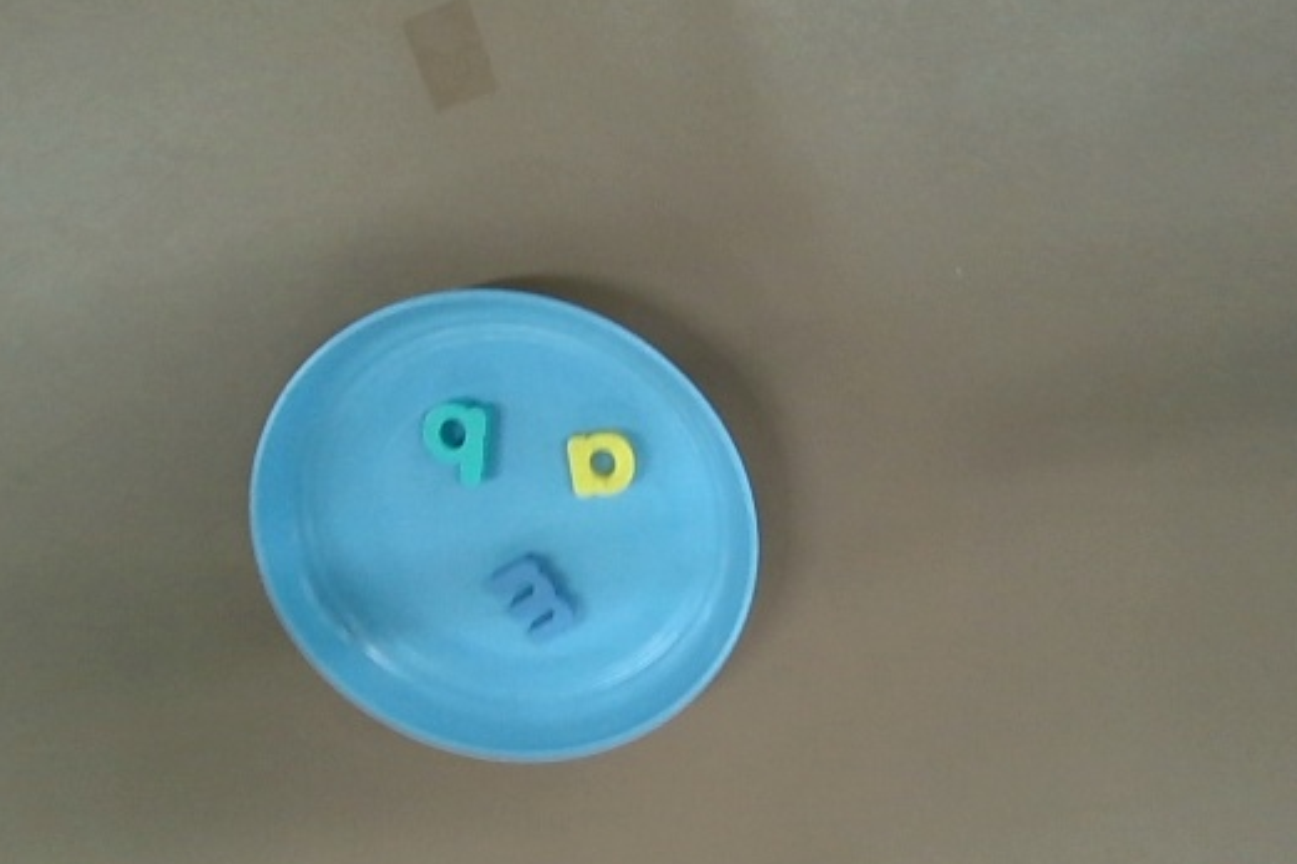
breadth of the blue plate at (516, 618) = 19.6 centimetres.
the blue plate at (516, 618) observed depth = 40.3 centimetres.
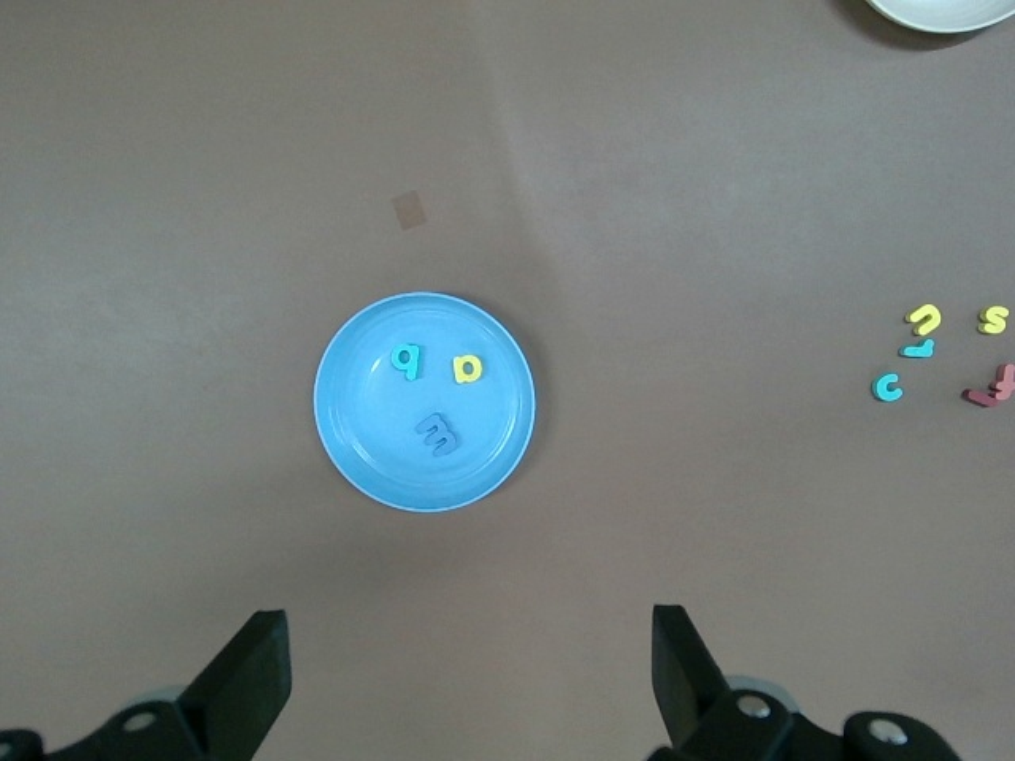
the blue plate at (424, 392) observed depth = 56.6 centimetres.
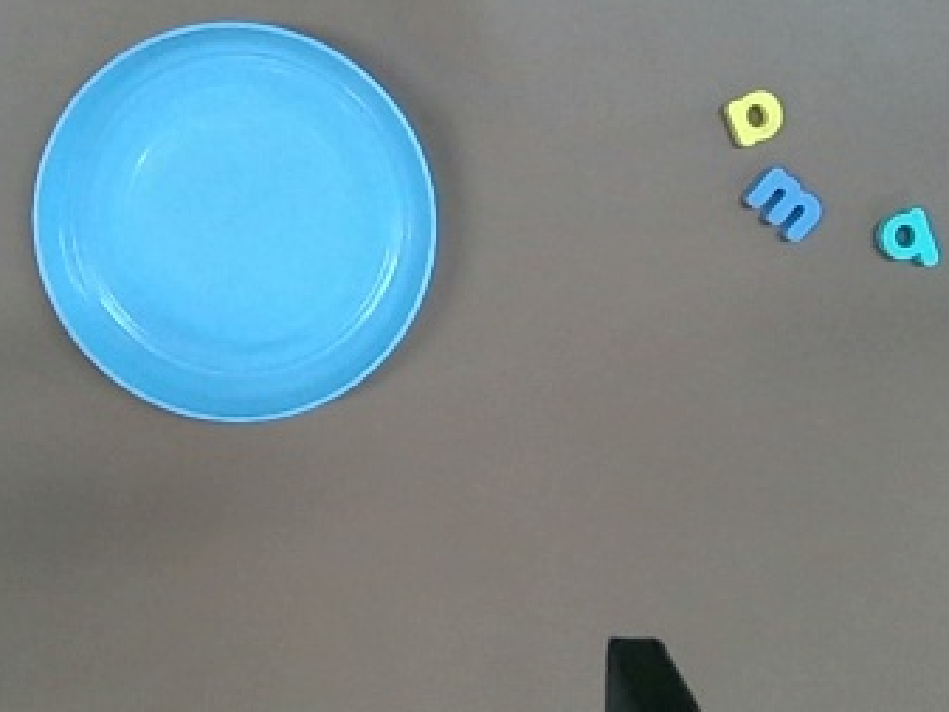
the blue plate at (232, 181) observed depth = 55.1 centimetres.
